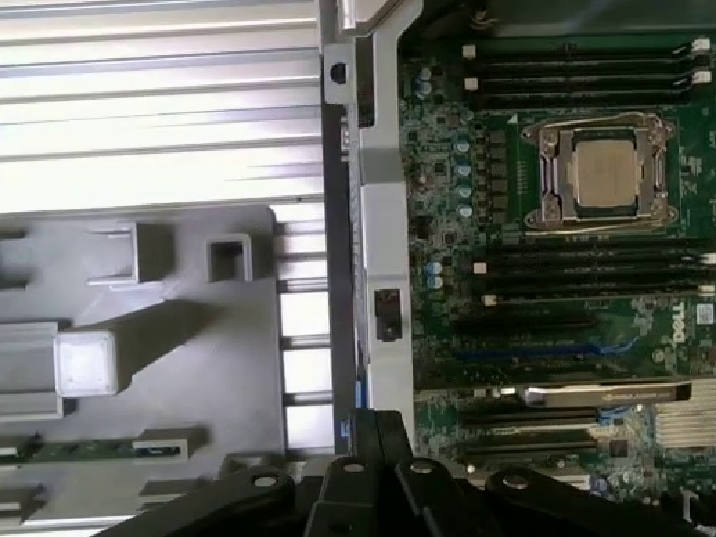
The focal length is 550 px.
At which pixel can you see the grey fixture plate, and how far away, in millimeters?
(211,352), 367 millimeters

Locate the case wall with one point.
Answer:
(363, 197)

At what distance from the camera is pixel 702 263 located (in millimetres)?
359

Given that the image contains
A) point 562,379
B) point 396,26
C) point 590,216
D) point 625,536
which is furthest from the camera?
point 590,216

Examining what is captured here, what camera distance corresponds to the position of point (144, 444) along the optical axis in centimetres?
34.5

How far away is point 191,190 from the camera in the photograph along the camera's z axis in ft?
1.21

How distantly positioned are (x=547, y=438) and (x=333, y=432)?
14.3cm

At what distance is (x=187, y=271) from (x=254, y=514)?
0.29 meters

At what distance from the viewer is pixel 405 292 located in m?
0.21

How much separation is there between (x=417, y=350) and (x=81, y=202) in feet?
0.82

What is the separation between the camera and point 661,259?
36.2 cm

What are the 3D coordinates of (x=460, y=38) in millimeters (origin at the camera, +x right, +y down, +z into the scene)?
(66, -150, 353)

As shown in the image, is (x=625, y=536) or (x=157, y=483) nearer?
(x=625, y=536)

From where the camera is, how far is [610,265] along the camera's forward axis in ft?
1.19

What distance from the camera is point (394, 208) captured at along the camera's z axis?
0.674 ft

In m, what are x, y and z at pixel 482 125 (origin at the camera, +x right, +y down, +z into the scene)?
(0.081, -0.094, 0.357)

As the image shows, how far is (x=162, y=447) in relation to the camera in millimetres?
347

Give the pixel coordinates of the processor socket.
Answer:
[601, 172]

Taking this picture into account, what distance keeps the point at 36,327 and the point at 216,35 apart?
23.2cm

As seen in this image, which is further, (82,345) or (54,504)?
(54,504)
